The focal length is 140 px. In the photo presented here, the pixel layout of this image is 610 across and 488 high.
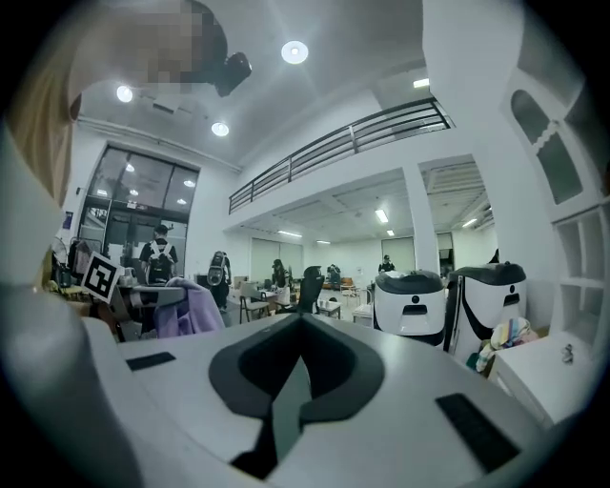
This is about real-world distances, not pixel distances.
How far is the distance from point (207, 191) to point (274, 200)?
3394 millimetres

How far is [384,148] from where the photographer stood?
67.96 inches

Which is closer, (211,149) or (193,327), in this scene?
(193,327)

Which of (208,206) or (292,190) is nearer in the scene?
(292,190)

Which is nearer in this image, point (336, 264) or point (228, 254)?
point (228, 254)

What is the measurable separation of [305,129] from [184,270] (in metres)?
5.708

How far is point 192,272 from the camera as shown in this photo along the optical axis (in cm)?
418.1

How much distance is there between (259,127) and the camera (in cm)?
368.3

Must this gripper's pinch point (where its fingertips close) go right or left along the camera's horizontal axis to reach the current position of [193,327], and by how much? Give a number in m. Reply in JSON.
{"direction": "left", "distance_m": 0.205}

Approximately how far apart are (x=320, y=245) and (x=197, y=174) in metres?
6.340

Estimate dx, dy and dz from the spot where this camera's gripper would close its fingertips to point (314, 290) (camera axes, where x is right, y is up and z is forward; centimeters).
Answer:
(17.5, -62.2, 189.2)

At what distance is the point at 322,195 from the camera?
2681mm

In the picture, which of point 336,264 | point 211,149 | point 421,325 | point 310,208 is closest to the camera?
point 421,325

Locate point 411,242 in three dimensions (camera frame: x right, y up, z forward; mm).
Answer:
(4780, 23, 5448)

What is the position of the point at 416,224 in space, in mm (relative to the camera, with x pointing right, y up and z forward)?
(1395, 229, 1494)

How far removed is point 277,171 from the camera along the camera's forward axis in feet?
11.183

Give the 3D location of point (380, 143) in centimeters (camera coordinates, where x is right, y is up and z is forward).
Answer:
(134.7, 171.3, 200.6)

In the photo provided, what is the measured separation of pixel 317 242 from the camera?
721.2 centimetres

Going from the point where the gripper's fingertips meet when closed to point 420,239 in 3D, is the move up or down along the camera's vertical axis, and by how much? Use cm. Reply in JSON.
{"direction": "up", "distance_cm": 9.4}

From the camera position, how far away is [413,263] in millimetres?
5350

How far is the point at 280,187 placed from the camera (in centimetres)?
315.7

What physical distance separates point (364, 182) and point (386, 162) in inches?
18.45

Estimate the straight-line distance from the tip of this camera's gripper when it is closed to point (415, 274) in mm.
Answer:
1108

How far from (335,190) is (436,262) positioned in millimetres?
1885

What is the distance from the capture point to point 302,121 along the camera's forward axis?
339.2 centimetres

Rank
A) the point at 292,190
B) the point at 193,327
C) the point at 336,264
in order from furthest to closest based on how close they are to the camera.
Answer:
the point at 336,264, the point at 292,190, the point at 193,327

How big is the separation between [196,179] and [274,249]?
4455 mm
